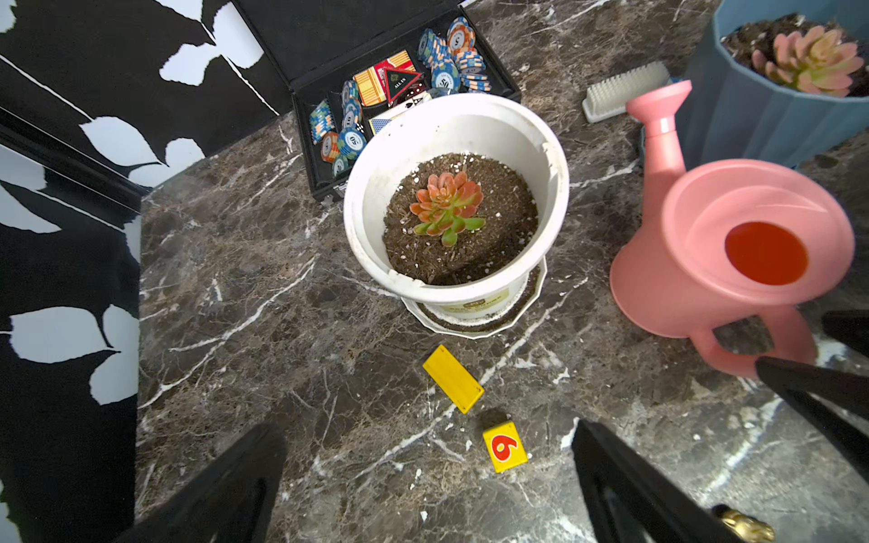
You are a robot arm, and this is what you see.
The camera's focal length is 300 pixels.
Alignment to the white pot at column 358, row 235, two components please: lateral and vertical. Measure in inches. No need to be exact. Use signs: + is right and up. -> (-2, +0)
how much to nudge the hand left or right for the blue pot at column 752, row 113
Measure in inches. No need to be exact. Positive means right. -> +9
What vertical offset, in the gripper frame, lies between the blue pot at column 752, row 113 and the gripper's approach axis? Measure in inches. No need to be exact. Count up as positive. -> +3
How far should you strafe to line up with the plain block at column 452, row 378? Measure in inches. No need to be exact. Use signs: + is right. -> +1
How far ahead of the fingertips, along the gripper's axis, is the blue pot at column 752, row 113? Measure in inches. No need to be exact. -> 7
